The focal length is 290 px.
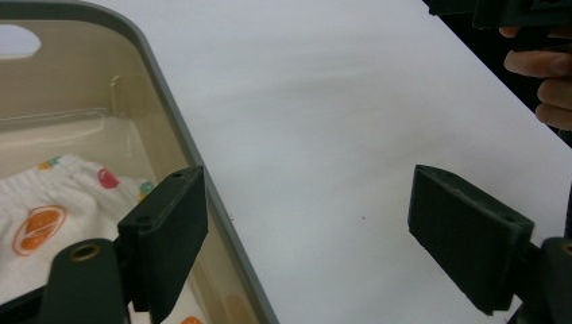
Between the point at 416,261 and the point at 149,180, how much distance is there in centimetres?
24.7

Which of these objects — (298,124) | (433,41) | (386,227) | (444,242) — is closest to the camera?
(444,242)

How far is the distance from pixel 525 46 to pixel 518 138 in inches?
13.28

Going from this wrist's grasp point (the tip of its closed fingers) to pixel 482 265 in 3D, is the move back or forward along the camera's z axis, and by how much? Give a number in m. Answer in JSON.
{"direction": "back", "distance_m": 0.043}

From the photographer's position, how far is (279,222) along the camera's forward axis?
24.8 centimetres

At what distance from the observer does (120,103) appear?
0.234 meters

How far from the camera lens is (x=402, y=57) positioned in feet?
1.576

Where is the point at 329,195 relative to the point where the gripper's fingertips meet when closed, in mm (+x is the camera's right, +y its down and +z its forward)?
(32, 24, 168)

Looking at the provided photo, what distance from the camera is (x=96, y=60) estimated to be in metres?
0.203

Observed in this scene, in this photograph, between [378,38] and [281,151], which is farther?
[378,38]

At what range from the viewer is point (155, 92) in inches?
6.85

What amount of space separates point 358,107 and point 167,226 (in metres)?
0.336

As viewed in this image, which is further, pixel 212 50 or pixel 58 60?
pixel 212 50

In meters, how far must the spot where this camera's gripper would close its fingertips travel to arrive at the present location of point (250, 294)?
0.058

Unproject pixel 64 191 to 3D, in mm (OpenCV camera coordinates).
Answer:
(-136, 18, 178)

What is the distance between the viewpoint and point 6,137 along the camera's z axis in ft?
0.670

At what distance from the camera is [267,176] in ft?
0.877

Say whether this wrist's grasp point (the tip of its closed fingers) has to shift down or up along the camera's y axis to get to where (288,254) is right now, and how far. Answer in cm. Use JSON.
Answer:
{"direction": "down", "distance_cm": 6.7}

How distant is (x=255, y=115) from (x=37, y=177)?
0.181 metres

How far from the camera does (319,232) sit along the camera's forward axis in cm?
25.6

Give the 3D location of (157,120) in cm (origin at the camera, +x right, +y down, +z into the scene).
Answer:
(-8.1, -2.6, 18.5)

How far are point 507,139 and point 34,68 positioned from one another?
58.1 centimetres

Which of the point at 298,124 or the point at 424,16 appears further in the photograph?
the point at 424,16

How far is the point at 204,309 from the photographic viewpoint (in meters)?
0.179

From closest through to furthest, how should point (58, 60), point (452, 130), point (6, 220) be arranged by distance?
point (6, 220), point (58, 60), point (452, 130)

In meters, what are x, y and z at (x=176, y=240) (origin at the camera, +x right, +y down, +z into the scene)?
(-0.026, 0.018, 0.068)

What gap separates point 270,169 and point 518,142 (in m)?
0.434
